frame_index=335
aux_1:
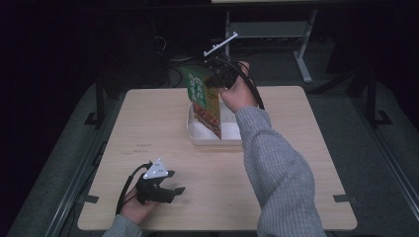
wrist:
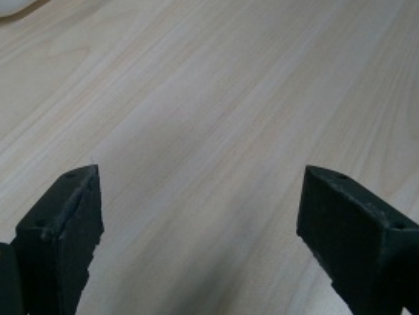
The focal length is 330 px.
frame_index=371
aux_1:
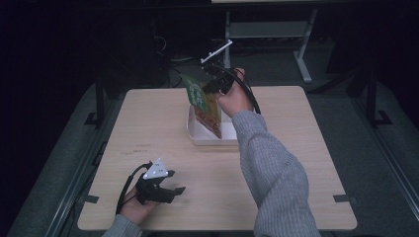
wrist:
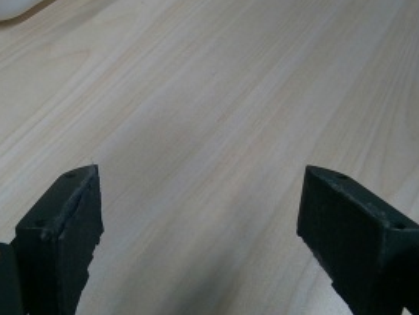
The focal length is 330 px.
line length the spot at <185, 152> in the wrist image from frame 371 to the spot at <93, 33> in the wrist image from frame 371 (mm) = 96
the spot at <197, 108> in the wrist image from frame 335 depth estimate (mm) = 170
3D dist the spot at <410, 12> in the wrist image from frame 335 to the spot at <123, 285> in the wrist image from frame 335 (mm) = 239
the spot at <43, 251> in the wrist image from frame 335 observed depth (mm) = 62
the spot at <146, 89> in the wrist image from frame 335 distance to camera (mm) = 172
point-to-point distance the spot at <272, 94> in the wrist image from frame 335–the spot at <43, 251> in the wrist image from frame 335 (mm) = 145
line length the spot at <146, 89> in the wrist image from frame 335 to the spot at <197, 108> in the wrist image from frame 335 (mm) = 28
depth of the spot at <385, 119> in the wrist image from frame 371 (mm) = 183
